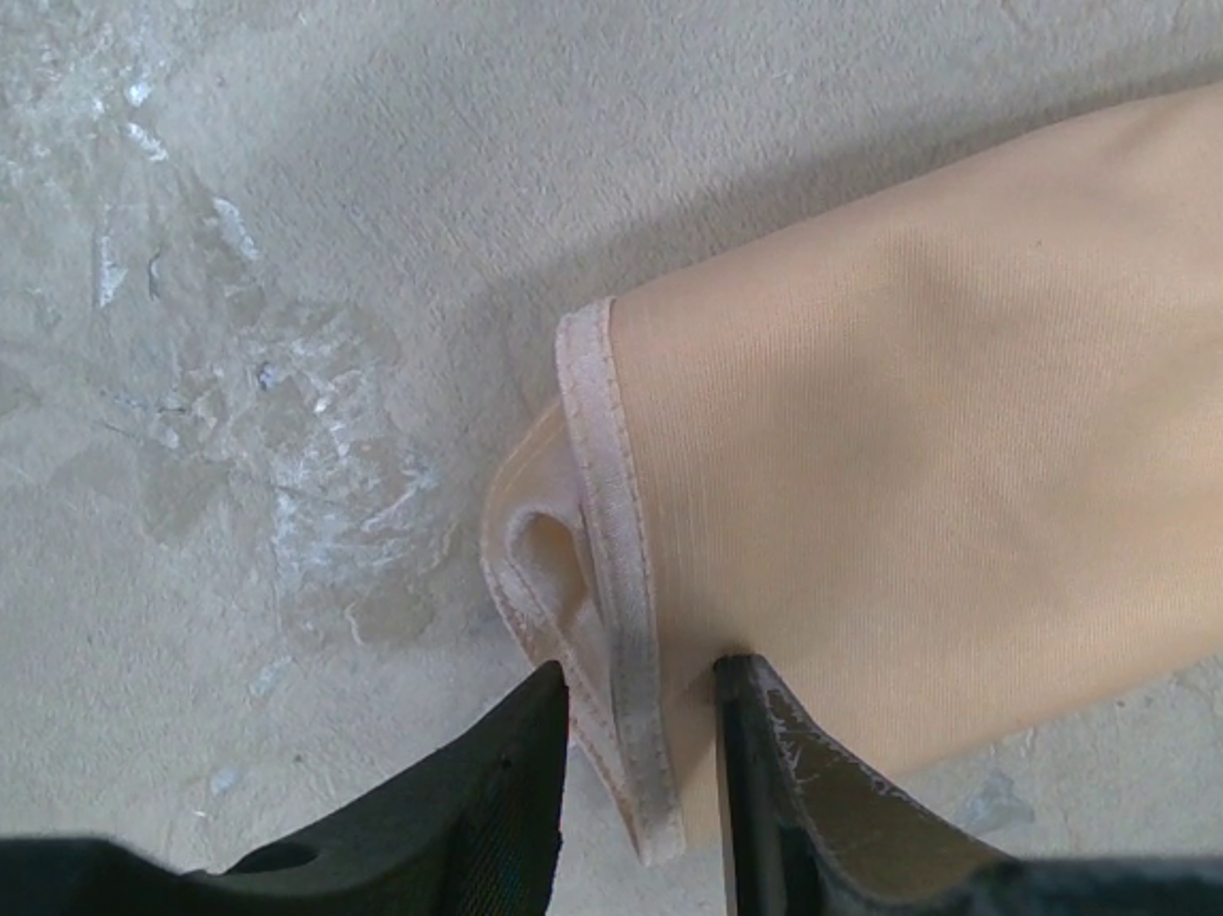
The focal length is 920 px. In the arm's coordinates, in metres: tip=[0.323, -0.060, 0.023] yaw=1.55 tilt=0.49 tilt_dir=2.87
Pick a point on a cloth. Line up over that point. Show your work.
Cloth: at (987, 446)
Going straight down, the gripper lands at: (656, 674)
Error right in the image: about 0.047 m
Error up in the image: about 0.039 m
Image right, in the arm's axes = (cos(yaw), sin(yaw)) = (cos(1.55), sin(1.55)) = (0.021, 1.000)
Image up, in the arm's axes = (-sin(yaw), cos(yaw)) = (-1.000, 0.021)
Move = error right * image right + error up * image up = 0.047 * (0.021, 1.000) + 0.039 * (-1.000, 0.021) = (-0.038, 0.048) m
Target = tip + move = (0.323, -0.060) + (-0.038, 0.048) = (0.285, -0.012) m
Distance to move = sqrt((-0.038)^2 + 0.048^2) = 0.061 m
Lined up before the move (within 0.02 m)? 0.061 >= 0.02, so no
